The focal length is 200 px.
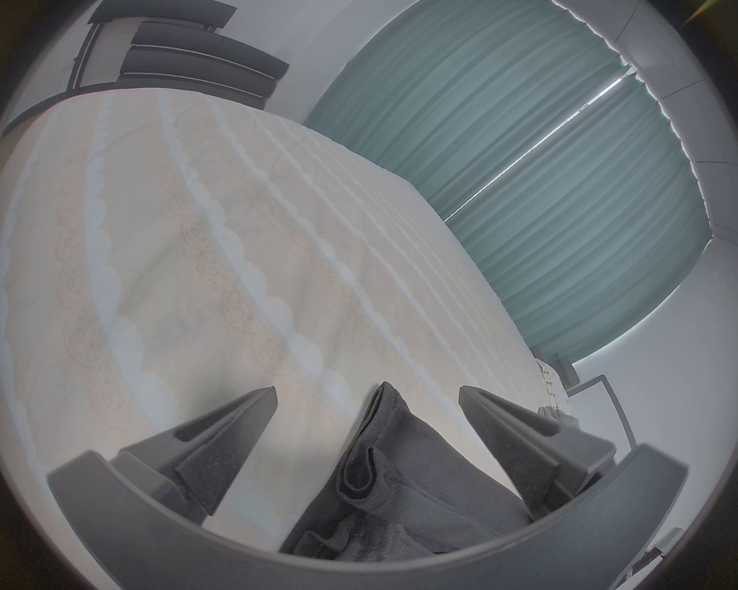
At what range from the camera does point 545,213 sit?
1041 millimetres

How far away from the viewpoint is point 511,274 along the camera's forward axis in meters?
1.291

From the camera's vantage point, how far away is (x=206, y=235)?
104mm

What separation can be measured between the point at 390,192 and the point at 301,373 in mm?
562

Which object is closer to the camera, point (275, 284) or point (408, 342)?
point (275, 284)

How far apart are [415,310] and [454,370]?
3.52 inches

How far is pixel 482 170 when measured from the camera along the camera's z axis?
3.767ft

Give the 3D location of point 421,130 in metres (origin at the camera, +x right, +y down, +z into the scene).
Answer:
(0.404, -1.240, 1.223)

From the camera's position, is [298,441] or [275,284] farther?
[275,284]

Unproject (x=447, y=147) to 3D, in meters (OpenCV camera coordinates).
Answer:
(0.581, -1.071, 1.191)

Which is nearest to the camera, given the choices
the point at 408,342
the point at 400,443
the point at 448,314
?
the point at 400,443

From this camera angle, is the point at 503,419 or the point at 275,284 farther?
the point at 275,284

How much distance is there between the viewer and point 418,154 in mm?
1298

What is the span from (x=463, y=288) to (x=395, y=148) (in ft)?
4.703

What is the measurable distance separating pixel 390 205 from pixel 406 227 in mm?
74

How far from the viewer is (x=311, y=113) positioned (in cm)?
152.9

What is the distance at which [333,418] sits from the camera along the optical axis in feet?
0.338

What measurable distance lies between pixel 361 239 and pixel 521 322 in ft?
5.597

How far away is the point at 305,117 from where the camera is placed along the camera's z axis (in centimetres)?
154.3

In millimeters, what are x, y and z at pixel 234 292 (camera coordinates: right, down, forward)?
(-76, -1, 102)

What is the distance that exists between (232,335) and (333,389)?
66mm

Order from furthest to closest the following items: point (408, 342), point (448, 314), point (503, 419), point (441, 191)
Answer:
point (441, 191) > point (448, 314) > point (408, 342) > point (503, 419)

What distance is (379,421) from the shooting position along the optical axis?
0.112 m
